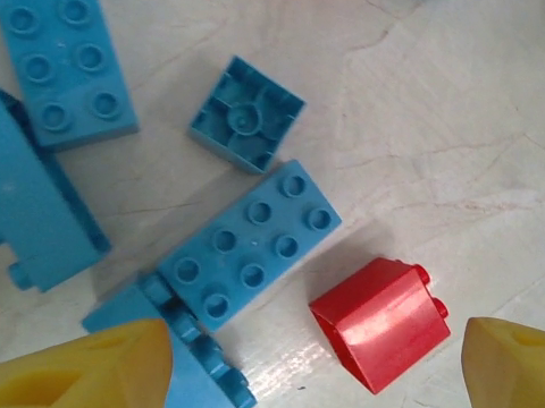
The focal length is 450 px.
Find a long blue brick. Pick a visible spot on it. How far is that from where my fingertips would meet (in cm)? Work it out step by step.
Where the fingertips would meet: at (316, 343), depth ≈ 9.3 cm
Long blue brick: at (44, 2), depth ≈ 14.6 cm
Forward = object depth - fingertip depth = 14.6 - 9.3 = 5.3 cm
Right of the fingertips ≈ -8.9 cm
Down from the fingertips ≈ -9.2 cm
Total distance = sqrt(forward^2 + right^2 + down^2) = sqrt(5.3^2 + (-8.9)^2 + (-9.2)^2) = 13.9 cm
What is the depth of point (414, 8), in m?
0.212
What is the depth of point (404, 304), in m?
0.166
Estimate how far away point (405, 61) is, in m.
0.208
